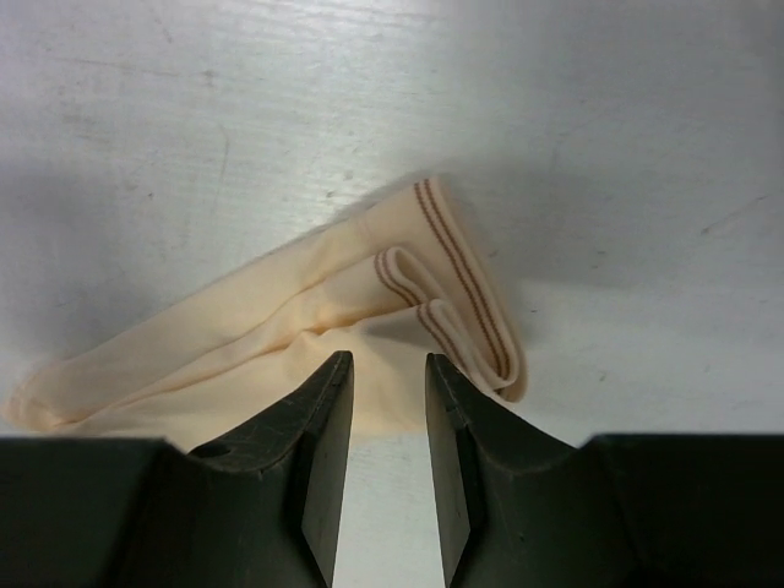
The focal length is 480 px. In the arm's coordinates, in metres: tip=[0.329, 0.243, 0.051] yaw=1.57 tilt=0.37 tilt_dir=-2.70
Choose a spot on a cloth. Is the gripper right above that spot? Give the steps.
Cloth: at (390, 287)
Going straight down, the gripper lands at: (389, 319)
Offset right in the image ≈ -0.002 m
Offset up in the image ≈ 0.008 m
Image right, in the arm's axes = (cos(yaw), sin(yaw)) = (cos(1.57), sin(1.57)) = (0.001, 1.000)
Image up, in the arm's axes = (-sin(yaw), cos(yaw)) = (-1.000, 0.001)
Move = offset right × image right + offset up × image up = -0.002 × (0.001, 1.000) + 0.008 × (-1.000, 0.001) = (-0.008, -0.002) m
Goal = tip + move = (0.329, 0.243) + (-0.008, -0.002) = (0.321, 0.241) m
Distance to move = √((-0.008)² + (-0.002)²) = 0.008 m
Lined up (within 0.02 m)? 0.008 < 0.02, so yes
